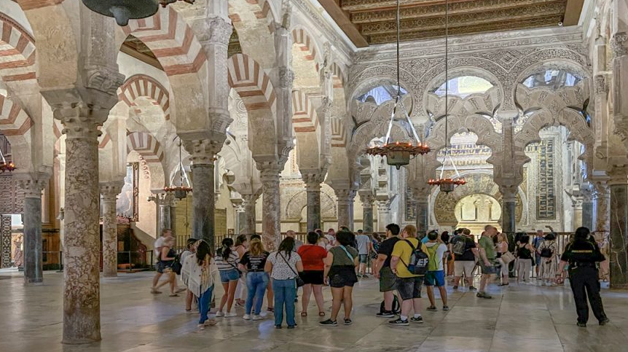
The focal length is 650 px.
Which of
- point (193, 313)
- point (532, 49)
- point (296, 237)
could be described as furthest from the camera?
point (296, 237)

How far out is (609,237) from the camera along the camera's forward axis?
35.1 feet

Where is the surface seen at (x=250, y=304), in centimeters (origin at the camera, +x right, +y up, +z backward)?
(-65, -131, -656)

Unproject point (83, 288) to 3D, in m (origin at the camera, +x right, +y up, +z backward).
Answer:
(-1.91, -0.94, -5.37)

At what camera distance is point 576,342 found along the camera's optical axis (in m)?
5.31

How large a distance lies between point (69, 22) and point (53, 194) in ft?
40.0

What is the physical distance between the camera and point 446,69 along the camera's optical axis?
13.4 metres

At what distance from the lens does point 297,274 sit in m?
6.03

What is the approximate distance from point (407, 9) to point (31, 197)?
770cm

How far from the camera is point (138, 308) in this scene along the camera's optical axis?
7.69 meters

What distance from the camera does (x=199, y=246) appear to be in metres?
6.07

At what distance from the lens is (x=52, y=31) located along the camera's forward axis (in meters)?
5.63

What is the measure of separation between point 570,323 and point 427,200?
8091 mm

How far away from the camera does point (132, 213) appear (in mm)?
17707

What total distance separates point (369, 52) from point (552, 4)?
13.4ft

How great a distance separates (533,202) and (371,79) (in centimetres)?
900

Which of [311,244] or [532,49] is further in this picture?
[532,49]

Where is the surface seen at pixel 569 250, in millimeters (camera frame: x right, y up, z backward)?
(2436, -709, -6128)

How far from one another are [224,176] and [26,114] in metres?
10.5

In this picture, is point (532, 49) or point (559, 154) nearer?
point (532, 49)

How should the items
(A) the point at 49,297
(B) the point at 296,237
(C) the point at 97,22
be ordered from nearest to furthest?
(C) the point at 97,22
(A) the point at 49,297
(B) the point at 296,237

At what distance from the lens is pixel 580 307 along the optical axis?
240 inches

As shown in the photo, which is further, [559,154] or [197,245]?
[559,154]
